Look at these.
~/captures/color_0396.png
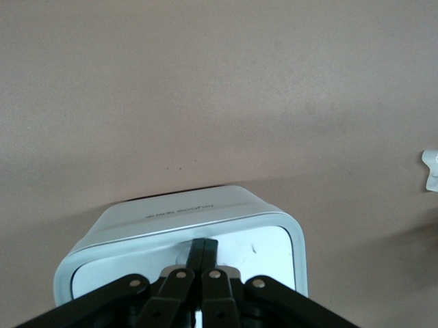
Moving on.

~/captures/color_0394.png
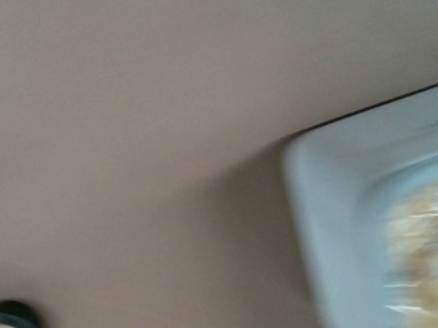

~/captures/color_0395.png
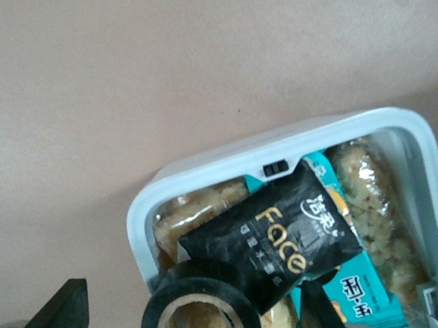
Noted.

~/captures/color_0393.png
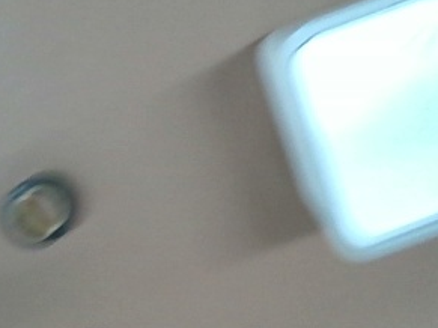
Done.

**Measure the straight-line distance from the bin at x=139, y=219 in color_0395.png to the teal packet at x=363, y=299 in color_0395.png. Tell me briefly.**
Best guess: 12.0cm.

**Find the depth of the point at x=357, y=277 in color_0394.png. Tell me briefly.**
Close to 24.4cm.

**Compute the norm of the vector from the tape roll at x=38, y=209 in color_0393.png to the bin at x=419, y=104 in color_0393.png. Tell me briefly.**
My estimate is 29.7cm.

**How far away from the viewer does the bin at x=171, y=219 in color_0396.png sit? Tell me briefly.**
The camera is 17.4cm from the bin at x=171, y=219 in color_0396.png.

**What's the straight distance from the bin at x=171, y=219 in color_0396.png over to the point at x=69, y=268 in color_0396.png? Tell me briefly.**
Around 6.2cm.

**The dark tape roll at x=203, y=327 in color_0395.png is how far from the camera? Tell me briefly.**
I'd say 16.2cm.

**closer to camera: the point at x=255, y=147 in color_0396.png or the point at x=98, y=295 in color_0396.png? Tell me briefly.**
That would be the point at x=98, y=295 in color_0396.png.

